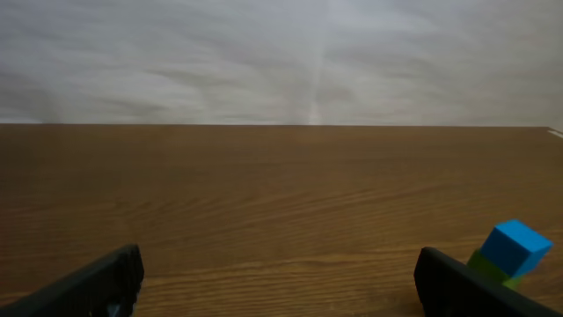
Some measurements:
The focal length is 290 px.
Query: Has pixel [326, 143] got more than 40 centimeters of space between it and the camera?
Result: Yes
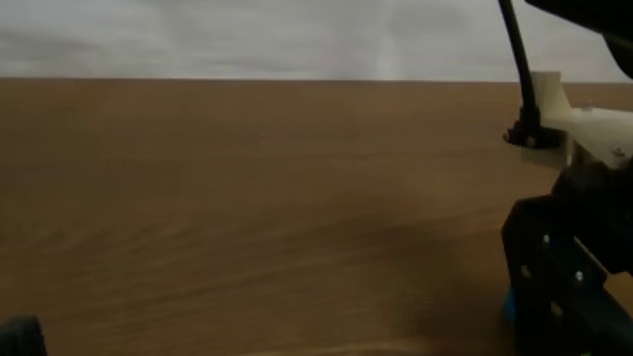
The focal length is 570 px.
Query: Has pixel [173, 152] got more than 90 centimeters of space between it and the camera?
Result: No
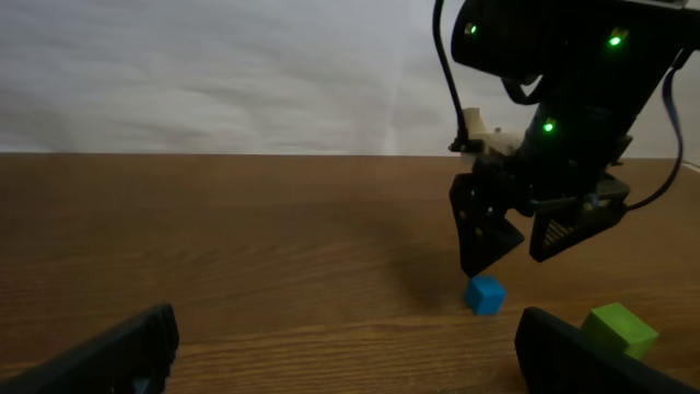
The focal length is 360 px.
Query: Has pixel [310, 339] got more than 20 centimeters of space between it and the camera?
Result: Yes
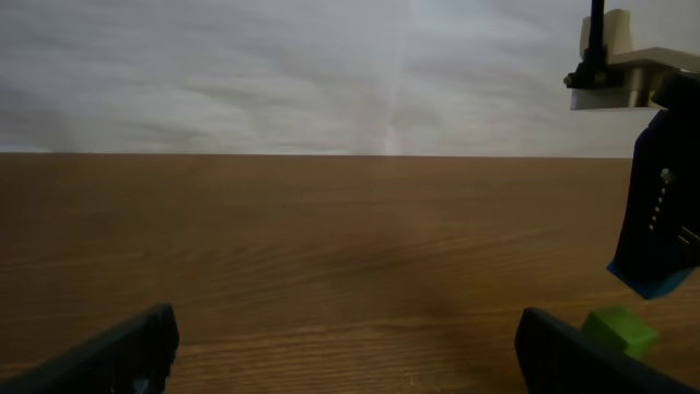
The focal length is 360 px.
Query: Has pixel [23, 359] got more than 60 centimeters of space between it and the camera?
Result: No
